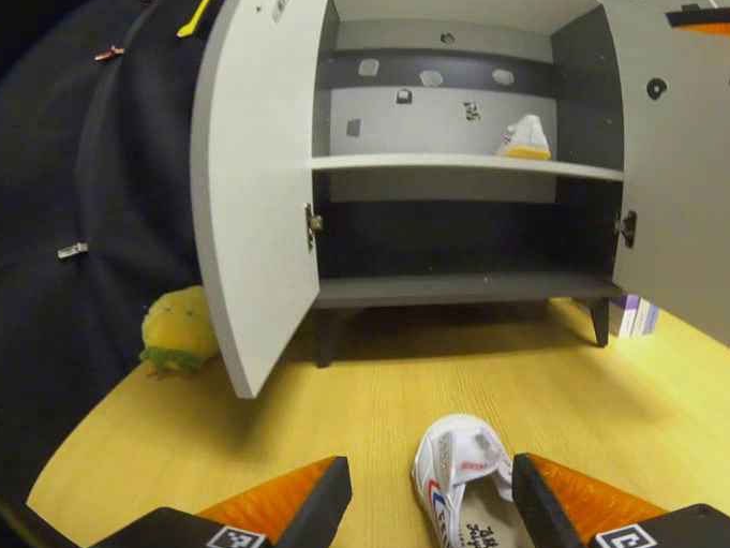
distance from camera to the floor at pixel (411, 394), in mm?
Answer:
Roughly 414 millimeters
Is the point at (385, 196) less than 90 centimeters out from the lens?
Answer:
Yes
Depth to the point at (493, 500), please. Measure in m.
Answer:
Roughly 0.222 meters
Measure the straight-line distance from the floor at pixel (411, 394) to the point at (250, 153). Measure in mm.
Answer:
Roughly 361 millimeters
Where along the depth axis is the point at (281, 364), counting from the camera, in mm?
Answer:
Roughly 504 millimeters
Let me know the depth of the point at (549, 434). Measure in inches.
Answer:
Roughly 11.8 inches
